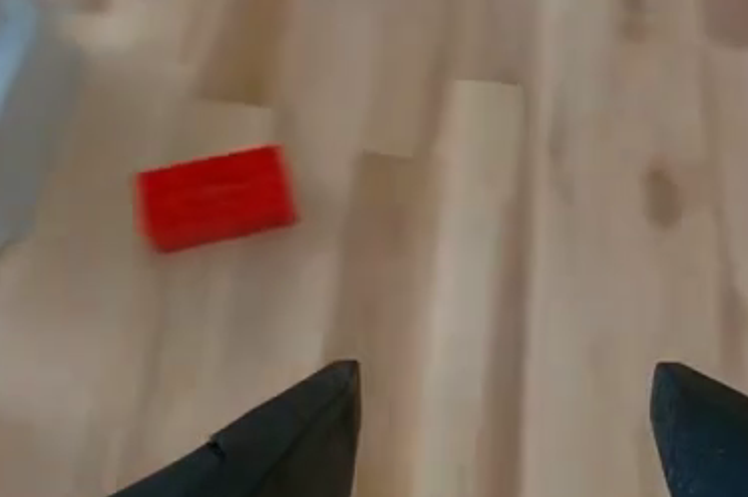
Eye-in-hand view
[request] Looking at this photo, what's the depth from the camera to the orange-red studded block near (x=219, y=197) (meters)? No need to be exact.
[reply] Roughly 0.28m
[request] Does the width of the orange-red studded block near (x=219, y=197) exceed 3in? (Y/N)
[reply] N
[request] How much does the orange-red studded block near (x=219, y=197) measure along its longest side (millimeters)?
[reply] Roughly 60mm
